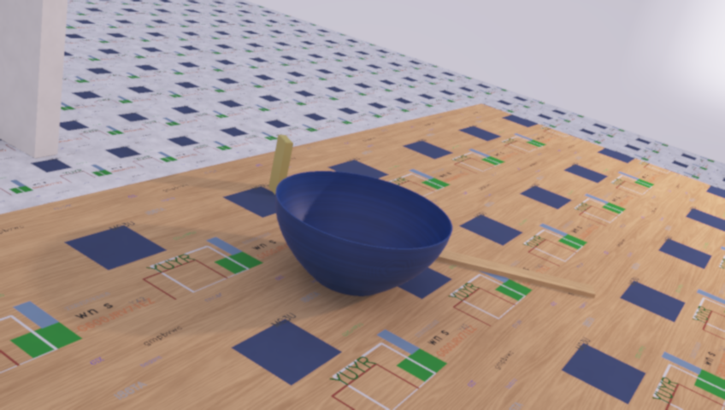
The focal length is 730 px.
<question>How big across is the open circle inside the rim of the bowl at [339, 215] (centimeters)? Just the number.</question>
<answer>17.5</answer>
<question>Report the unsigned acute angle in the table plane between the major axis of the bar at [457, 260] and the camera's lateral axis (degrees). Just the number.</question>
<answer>5</answer>
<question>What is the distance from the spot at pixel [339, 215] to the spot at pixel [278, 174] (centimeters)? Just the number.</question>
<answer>13.2</answer>
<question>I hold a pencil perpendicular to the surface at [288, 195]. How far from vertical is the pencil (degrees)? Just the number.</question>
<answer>73</answer>
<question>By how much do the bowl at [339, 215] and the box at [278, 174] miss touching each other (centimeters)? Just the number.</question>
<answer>10.7</answer>
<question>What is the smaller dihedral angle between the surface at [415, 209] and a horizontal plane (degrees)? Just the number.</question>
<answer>74</answer>
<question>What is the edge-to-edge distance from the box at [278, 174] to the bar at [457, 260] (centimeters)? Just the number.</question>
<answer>14.2</answer>
